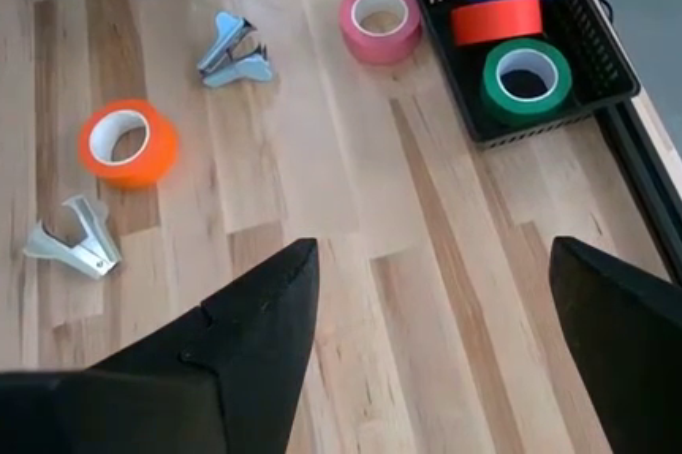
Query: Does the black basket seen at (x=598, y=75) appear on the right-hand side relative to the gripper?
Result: Yep
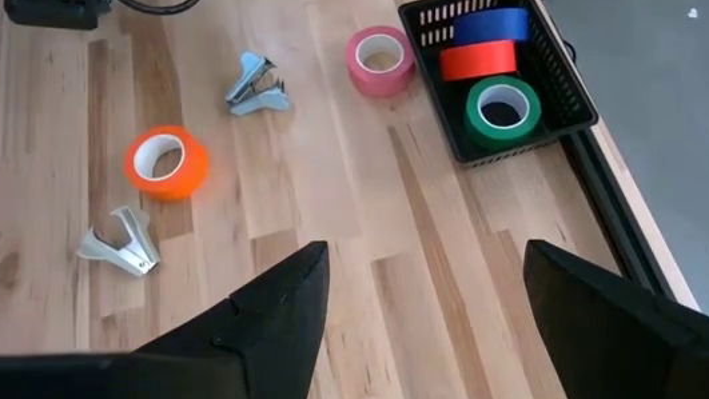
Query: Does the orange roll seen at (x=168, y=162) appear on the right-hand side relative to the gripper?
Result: Nope
